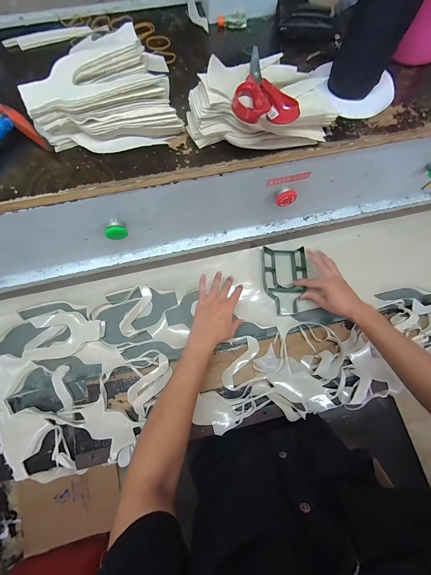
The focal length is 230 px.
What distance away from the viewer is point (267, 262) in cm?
64.6

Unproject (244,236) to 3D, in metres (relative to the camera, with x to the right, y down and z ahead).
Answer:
(0.070, -0.123, 0.552)

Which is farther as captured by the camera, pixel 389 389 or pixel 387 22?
pixel 389 389

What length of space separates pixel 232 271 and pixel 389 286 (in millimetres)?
446

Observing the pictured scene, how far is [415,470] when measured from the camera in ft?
4.33

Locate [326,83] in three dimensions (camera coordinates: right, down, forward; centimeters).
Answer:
(18.6, -34.2, 38.6)

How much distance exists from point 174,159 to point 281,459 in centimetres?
46.3

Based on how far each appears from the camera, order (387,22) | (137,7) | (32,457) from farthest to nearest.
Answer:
(32,457), (137,7), (387,22)

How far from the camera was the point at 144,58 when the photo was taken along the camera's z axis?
1.124ft

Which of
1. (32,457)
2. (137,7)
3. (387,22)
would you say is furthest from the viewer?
(32,457)

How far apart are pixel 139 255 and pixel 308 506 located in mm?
508

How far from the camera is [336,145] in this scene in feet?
1.16

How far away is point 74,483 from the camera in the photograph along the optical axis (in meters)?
1.37

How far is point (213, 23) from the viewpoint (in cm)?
44.2

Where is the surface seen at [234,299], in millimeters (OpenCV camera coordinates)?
(43, 26, 524)

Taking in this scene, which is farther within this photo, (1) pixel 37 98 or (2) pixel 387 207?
(2) pixel 387 207

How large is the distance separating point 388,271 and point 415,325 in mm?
156

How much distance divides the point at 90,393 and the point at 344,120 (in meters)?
0.75

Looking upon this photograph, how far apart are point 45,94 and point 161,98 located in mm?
150

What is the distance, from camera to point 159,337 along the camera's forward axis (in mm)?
577

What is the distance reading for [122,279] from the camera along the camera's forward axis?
0.60m

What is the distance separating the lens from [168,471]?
0.33m
